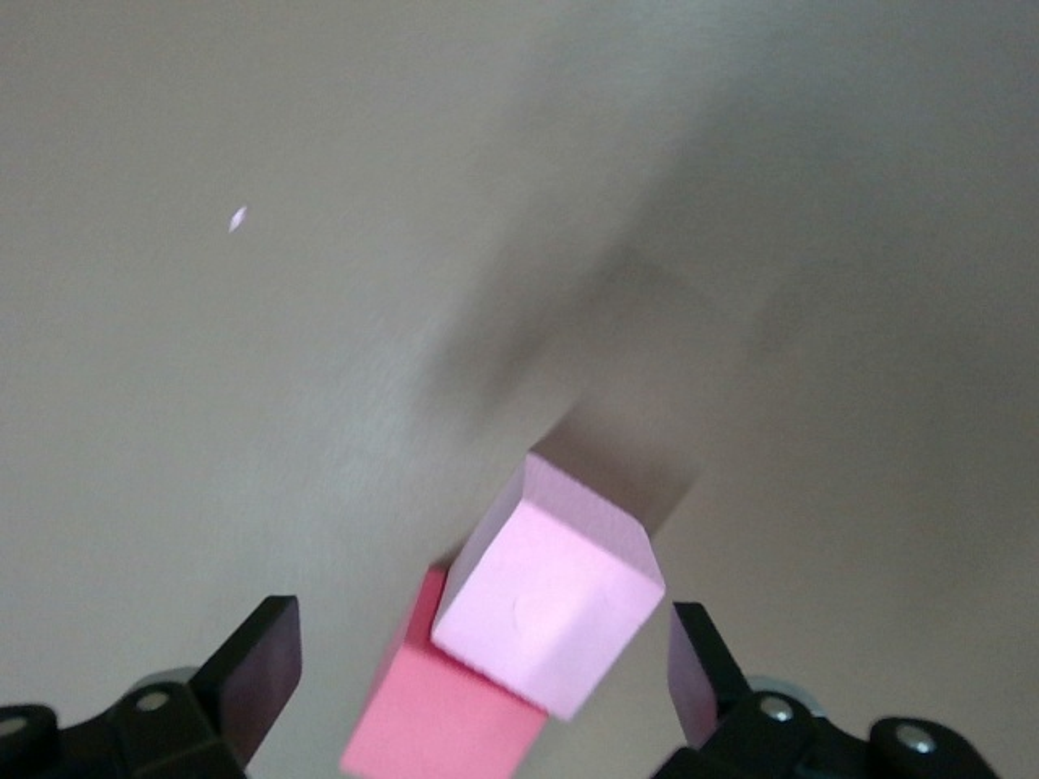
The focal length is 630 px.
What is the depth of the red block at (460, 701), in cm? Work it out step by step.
True size ~ 6.1 cm
Edge pixels: (384, 664), (534, 738)
Size in the image = sqrt((534 - 384)**2 + (738 - 664)**2) = 167 px
Distance from the camera = focal length * true size / size in the image = 630 * 6.1 / 167 = 23.0 cm
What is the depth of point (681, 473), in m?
0.267
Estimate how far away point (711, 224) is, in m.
0.245
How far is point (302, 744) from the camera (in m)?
0.303
